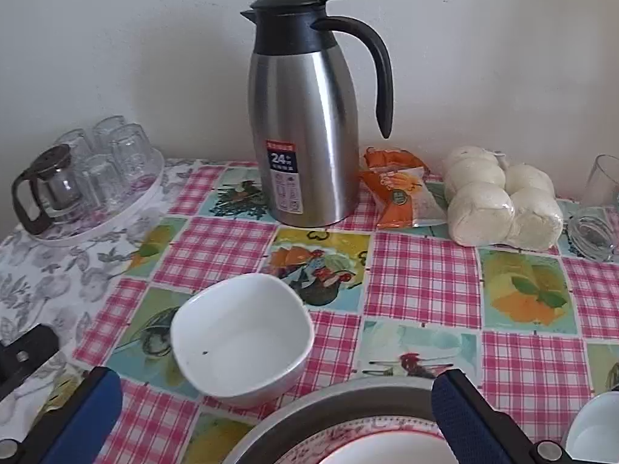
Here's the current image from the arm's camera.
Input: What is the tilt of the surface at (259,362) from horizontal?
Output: ~2°
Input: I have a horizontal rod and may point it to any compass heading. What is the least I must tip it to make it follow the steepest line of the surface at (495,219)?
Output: ~90°
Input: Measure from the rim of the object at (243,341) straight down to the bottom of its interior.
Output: ~6 cm
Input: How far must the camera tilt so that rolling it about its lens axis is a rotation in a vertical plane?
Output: ~41°
